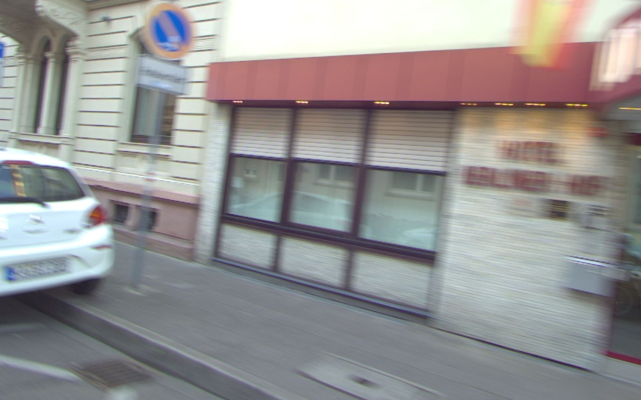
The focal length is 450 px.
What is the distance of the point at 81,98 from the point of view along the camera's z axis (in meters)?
9.64

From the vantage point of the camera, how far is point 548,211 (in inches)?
183

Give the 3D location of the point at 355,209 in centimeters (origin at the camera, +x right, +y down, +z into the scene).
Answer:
(47, 12, 598)

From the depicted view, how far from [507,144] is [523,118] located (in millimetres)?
306

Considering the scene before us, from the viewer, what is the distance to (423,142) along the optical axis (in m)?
5.57

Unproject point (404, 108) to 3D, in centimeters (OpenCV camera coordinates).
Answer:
(106, -110, 566)

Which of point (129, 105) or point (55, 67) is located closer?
point (129, 105)

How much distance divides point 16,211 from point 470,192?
4.49 meters

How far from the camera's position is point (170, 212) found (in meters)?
7.77

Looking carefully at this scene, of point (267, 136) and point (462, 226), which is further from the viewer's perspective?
point (267, 136)

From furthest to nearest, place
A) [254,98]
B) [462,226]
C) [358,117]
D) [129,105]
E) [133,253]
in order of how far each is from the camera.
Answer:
[129,105] > [133,253] > [254,98] > [358,117] > [462,226]

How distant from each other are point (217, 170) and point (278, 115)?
1.34 m

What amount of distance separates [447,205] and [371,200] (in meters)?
1.30

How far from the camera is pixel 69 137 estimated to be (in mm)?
9534

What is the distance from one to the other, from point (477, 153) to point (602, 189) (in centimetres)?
128

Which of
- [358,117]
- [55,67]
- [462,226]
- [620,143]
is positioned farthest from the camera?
[55,67]

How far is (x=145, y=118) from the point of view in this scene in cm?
942

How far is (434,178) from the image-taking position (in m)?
5.89

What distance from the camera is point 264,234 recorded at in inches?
269

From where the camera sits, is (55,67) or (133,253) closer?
(133,253)

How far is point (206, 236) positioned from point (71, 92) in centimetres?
491

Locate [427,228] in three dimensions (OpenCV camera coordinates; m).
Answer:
(1.41, 0.37, 5.91)

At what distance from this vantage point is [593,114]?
4502 millimetres
